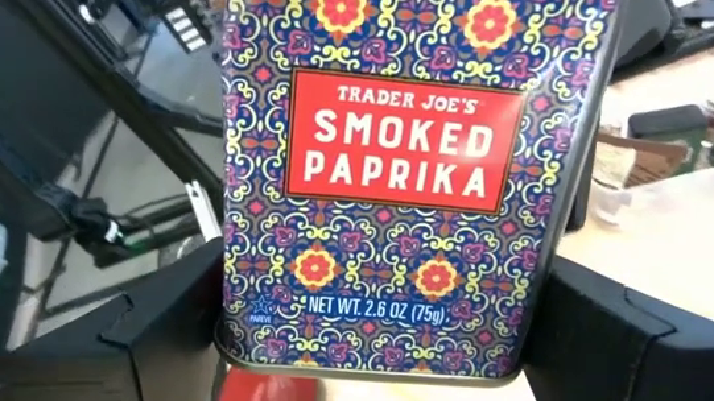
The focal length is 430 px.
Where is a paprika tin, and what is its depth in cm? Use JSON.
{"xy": [419, 60], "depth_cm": 6.5}
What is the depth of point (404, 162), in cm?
7.0
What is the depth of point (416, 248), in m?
0.075
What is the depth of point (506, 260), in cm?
7.5
